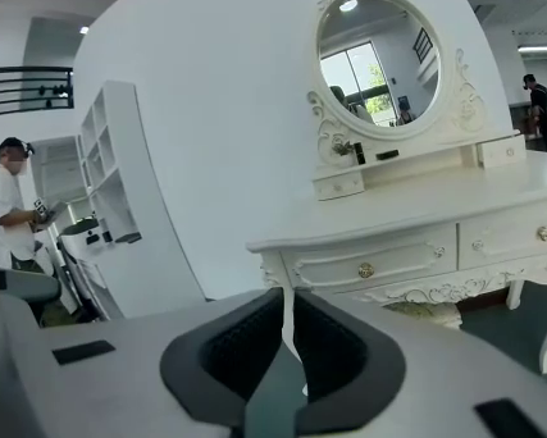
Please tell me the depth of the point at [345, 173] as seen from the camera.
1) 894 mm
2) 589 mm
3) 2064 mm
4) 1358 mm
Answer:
2
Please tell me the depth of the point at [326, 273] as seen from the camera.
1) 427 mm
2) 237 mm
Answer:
1
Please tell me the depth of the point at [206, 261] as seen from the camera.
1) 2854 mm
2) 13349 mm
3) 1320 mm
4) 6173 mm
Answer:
3
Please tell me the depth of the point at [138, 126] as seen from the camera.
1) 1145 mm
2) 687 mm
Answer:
1
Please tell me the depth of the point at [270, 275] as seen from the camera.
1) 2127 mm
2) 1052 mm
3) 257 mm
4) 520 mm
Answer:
4
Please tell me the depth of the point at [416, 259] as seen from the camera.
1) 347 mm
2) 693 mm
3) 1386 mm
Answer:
1
